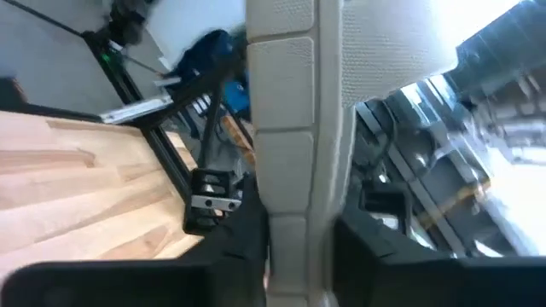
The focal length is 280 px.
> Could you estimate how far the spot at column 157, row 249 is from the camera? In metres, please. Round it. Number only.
0.47
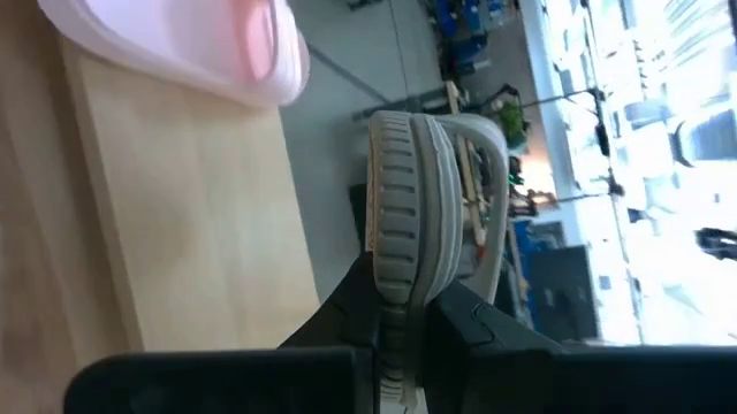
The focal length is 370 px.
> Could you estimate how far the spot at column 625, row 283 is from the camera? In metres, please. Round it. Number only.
4.08
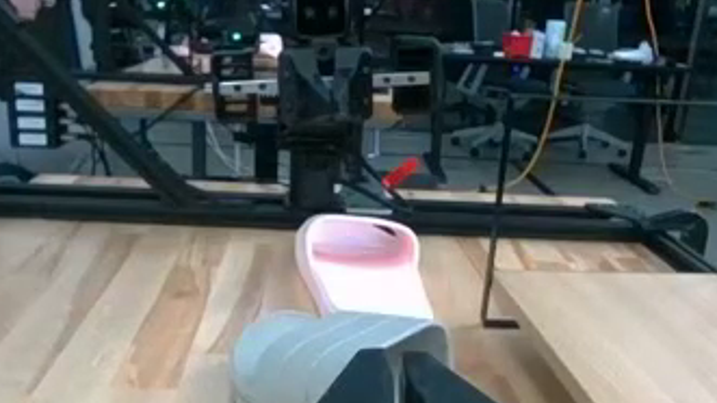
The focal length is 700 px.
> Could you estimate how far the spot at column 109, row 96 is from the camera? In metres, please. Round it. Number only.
1.77
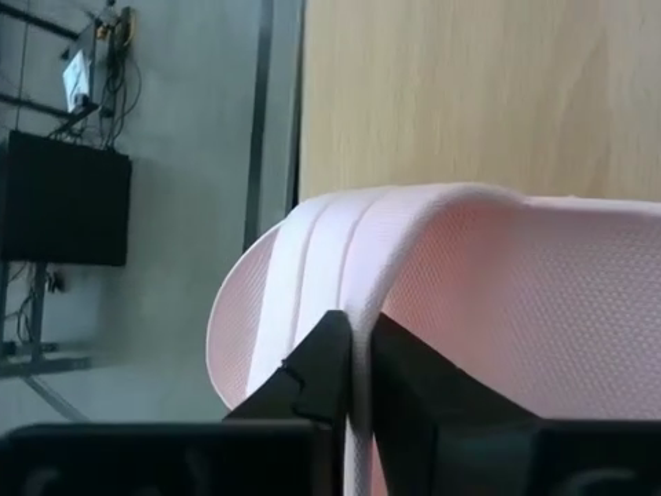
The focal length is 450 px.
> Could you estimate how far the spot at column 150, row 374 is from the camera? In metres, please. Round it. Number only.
2.06
